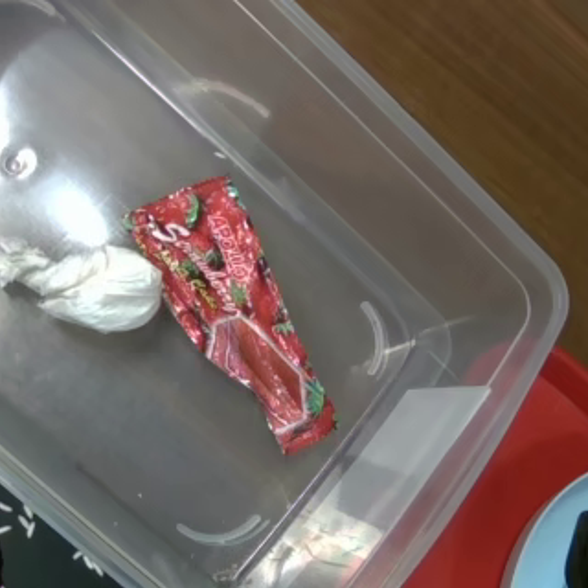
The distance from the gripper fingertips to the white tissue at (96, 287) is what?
About 18 centimetres.
